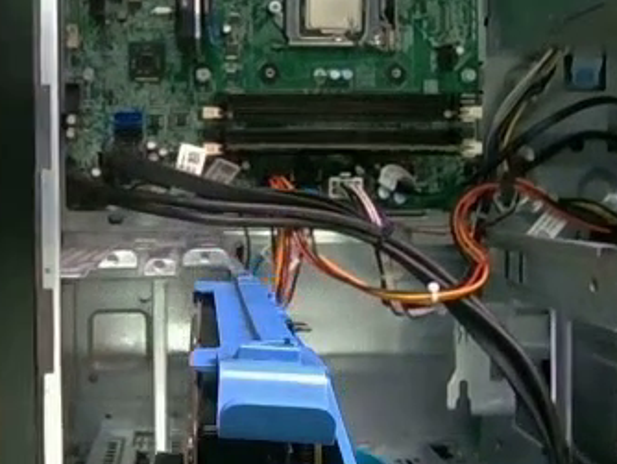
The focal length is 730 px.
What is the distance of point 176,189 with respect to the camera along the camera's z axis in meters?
0.354

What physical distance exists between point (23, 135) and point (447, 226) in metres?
0.271

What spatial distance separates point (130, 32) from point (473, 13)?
0.667 ft

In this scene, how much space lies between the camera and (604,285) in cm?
32.8

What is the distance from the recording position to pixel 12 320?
0.255 metres

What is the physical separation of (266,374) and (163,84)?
12.70 inches

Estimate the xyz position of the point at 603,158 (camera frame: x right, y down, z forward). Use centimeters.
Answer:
(17.8, -4.6, 47.1)

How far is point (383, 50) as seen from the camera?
0.434 m

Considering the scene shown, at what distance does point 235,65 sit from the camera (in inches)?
16.51

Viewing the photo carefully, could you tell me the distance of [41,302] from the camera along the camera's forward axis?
0.261 metres

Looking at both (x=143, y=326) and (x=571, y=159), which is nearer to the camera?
(x=143, y=326)

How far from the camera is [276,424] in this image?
112mm

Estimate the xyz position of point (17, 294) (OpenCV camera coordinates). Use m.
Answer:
(-0.106, 0.023, 0.255)

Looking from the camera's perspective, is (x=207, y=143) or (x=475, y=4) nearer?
(x=207, y=143)

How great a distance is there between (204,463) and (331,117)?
32.3cm

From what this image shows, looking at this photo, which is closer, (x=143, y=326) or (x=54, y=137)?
(x=54, y=137)

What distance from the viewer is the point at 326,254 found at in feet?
1.488

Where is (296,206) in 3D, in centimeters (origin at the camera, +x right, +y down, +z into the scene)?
(-0.7, -1.3, 36.7)

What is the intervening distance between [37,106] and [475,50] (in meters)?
0.278

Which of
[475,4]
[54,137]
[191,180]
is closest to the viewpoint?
[54,137]

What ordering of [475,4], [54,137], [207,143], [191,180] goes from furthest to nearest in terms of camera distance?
[475,4] → [207,143] → [191,180] → [54,137]

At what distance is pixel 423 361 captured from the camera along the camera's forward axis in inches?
18.38

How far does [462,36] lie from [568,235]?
0.130m
